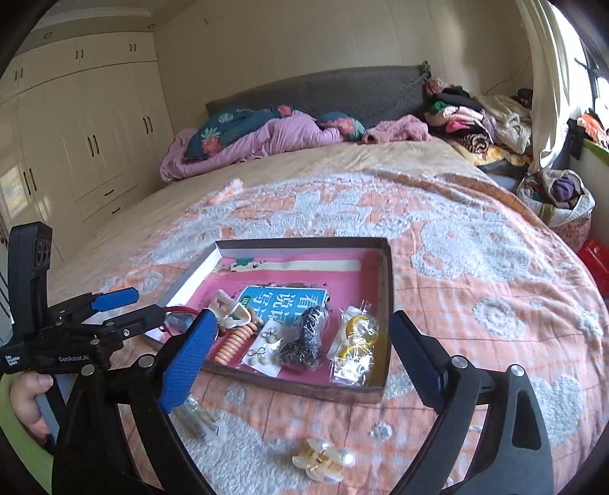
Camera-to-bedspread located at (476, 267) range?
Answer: 27.9 centimetres
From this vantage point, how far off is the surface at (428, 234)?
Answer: 37.6 centimetres
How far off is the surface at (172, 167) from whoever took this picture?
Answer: 145.1 centimetres
